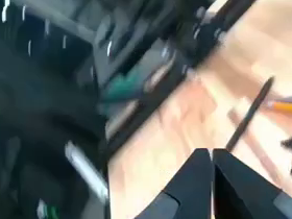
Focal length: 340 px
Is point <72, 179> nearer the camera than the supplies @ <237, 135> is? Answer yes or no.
No
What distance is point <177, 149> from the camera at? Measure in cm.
62.4 cm
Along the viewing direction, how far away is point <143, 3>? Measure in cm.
66.8 cm
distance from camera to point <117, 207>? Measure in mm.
691 mm
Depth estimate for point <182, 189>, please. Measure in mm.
75 mm
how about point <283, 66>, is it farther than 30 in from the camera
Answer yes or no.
No
